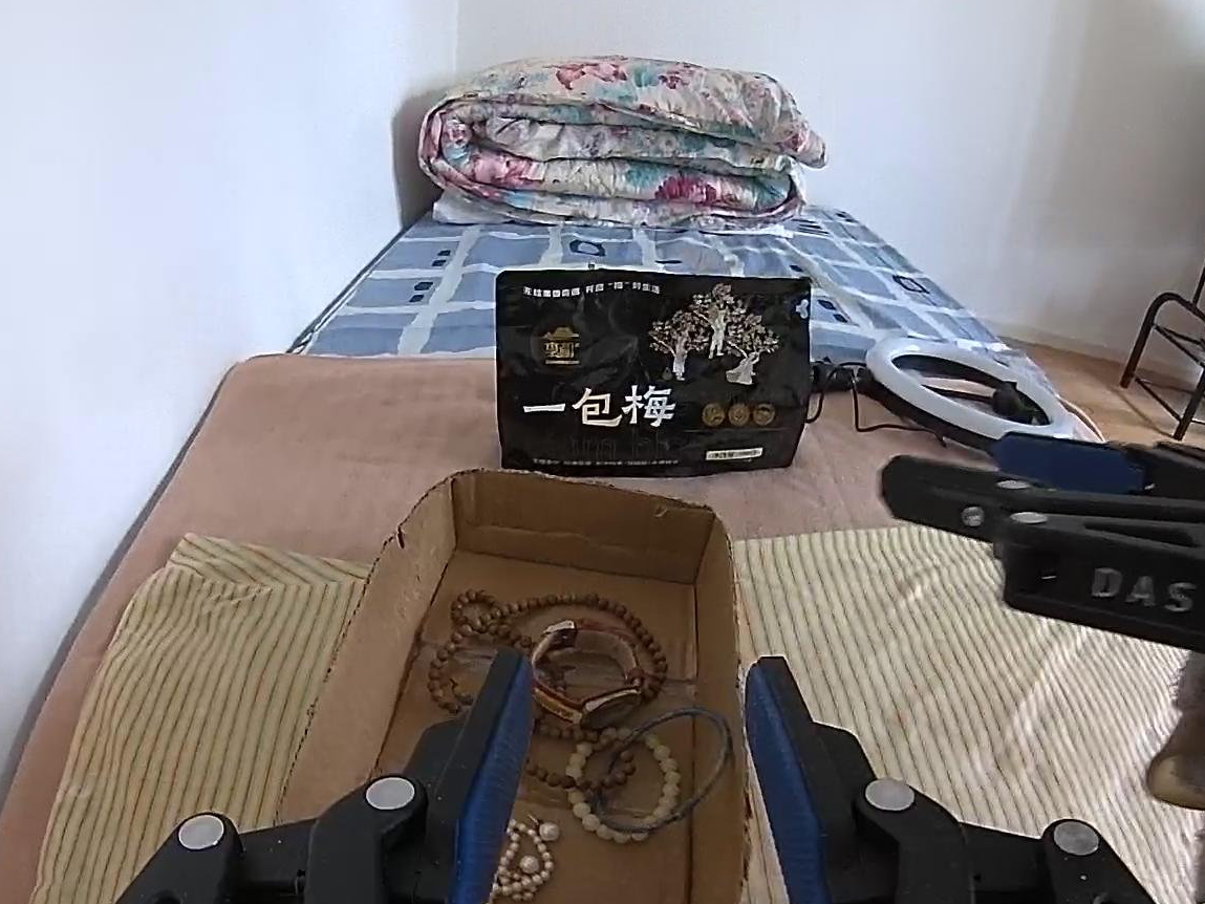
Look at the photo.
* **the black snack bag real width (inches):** 6.0
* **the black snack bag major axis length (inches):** 9.3
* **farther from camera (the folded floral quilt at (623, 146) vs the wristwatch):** folded floral quilt
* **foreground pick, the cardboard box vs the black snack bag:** cardboard box
